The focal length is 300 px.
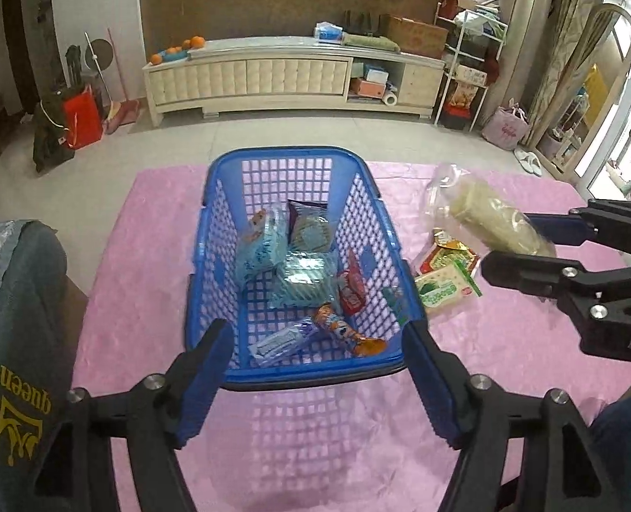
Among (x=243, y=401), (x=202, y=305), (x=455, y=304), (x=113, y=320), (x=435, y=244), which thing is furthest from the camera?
(x=435, y=244)

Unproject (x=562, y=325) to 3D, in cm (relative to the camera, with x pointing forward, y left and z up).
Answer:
(33.9, -39.6, -11.6)

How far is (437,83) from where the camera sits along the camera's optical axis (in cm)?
140.6

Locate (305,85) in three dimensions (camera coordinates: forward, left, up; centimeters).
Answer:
(136.5, 5.3, 89.6)

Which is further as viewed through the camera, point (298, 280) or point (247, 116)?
point (247, 116)

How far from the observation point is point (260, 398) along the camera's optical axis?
0.269m

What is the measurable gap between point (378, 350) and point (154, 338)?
245mm

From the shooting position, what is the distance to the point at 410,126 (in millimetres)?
1533

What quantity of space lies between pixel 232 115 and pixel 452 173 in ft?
5.187

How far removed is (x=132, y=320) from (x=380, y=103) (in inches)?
64.58

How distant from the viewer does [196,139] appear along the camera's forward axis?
1284 millimetres

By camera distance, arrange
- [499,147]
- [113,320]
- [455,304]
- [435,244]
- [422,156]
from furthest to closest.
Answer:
[499,147] > [422,156] > [435,244] > [455,304] > [113,320]

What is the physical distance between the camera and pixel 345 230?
0.362 m

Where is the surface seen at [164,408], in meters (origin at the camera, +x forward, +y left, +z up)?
(0.067, 0.042, -0.043)

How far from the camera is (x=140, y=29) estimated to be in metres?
1.109

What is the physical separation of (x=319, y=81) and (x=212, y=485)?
1625 mm

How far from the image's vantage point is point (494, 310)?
35.1 centimetres

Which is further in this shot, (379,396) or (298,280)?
(298,280)

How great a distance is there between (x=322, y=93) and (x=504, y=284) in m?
1.576

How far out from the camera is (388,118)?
1566 millimetres

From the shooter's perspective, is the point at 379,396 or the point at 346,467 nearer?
the point at 346,467

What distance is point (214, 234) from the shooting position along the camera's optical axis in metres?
0.273

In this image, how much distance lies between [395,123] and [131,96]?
5.578 ft
